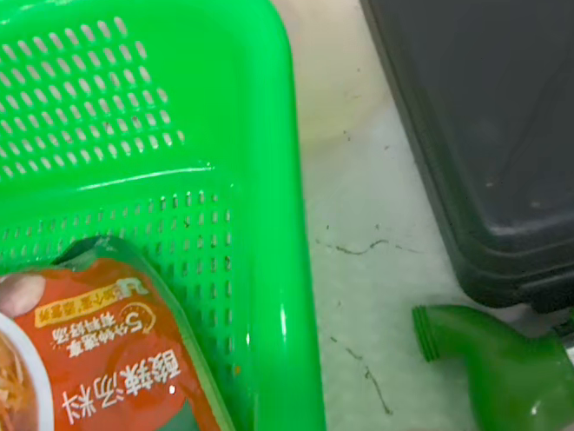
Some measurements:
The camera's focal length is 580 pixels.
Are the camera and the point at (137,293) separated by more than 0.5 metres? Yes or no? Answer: No.
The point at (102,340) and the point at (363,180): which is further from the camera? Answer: point at (363,180)
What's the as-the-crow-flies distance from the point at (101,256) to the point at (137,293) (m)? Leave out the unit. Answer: 0.026
